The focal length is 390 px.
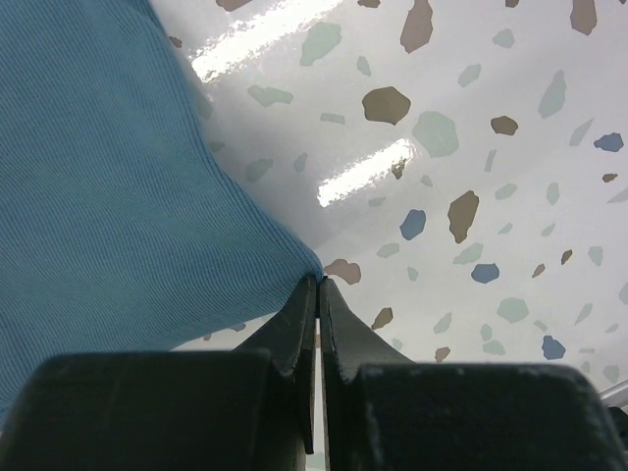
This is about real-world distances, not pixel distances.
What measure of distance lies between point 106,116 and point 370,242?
12.7cm

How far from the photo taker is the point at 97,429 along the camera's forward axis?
0.030 metres

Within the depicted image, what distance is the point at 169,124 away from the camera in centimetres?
15.6

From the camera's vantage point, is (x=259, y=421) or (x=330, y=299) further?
(x=330, y=299)

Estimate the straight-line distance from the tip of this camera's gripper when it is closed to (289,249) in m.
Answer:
0.024

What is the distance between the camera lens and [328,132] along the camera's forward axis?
6.66 inches

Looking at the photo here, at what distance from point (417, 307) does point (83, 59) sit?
0.188 meters

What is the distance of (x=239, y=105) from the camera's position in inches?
6.32

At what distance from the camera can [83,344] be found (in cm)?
18.3

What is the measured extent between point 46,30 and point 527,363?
0.606ft

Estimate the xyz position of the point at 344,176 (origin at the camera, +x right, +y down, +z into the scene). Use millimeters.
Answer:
(10, -30, 177)

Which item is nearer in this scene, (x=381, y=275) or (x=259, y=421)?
(x=259, y=421)

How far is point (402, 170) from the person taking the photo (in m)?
0.179

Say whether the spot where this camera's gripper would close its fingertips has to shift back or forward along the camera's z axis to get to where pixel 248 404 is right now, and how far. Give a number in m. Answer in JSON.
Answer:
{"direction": "back", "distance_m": 0.117}

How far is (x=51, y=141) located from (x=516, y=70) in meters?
0.201

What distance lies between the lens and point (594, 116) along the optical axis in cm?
18.2

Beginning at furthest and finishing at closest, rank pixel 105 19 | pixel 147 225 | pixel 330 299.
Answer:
1. pixel 147 225
2. pixel 105 19
3. pixel 330 299

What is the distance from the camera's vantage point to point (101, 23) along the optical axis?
14.3cm

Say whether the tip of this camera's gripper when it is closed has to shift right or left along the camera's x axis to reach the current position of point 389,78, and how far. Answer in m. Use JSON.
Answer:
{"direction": "right", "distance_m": 0.030}

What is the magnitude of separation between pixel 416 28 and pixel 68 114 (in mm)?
147

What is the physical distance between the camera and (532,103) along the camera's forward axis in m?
0.176

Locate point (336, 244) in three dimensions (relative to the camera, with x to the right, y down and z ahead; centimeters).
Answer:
(0.7, 0.2, 18.8)

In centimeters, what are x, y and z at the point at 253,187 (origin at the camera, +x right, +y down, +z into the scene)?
(-3.1, -2.4, 17.3)

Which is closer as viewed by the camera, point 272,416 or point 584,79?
point 272,416

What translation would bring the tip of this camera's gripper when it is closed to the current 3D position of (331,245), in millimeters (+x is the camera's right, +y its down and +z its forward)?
(6, -16, 38)

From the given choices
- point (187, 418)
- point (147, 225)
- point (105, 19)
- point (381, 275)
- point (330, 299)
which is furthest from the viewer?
point (381, 275)

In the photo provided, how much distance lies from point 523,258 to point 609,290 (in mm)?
63
